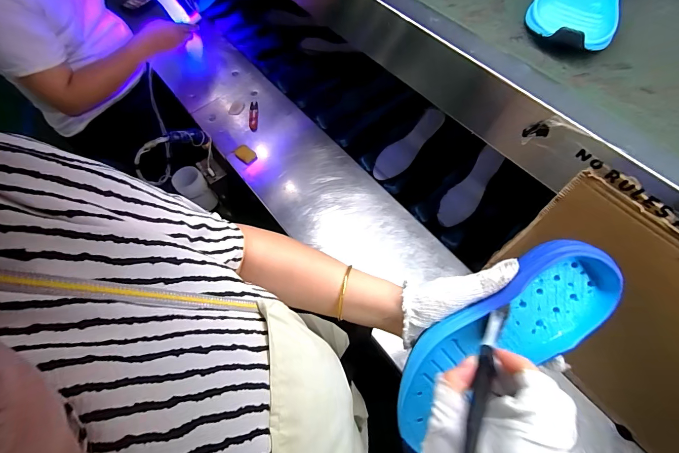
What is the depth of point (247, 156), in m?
0.82
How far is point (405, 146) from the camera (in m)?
0.83
